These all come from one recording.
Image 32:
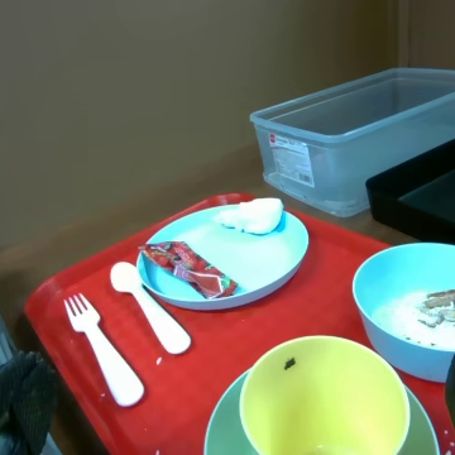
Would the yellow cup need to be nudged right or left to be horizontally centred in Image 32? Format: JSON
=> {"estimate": "left"}
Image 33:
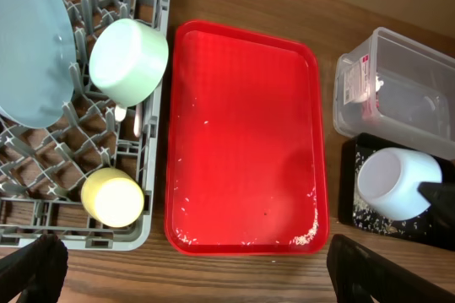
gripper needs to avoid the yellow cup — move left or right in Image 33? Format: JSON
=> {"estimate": "right"}
